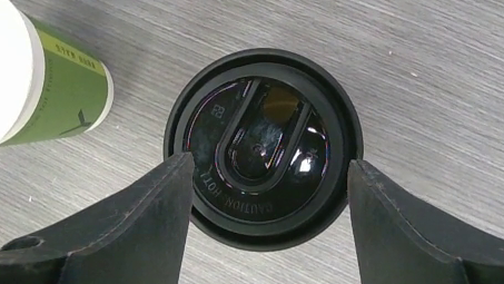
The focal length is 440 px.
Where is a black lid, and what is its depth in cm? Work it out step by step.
Position in the image: (268, 126)
Opposite edges: (228, 56), (305, 241)
Span in pixels = √((305 - 228)² + (241 - 56)²) = 200 px
Actual span ≈ 8.6 cm
Depth = focal length · actual span / span in pixels = 440 · 8.6 / 200 = 18.9 cm
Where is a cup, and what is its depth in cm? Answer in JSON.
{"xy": [3, 81], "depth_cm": 20.8}
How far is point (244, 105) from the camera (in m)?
0.187
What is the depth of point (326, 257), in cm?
29.1
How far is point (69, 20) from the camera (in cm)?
32.3
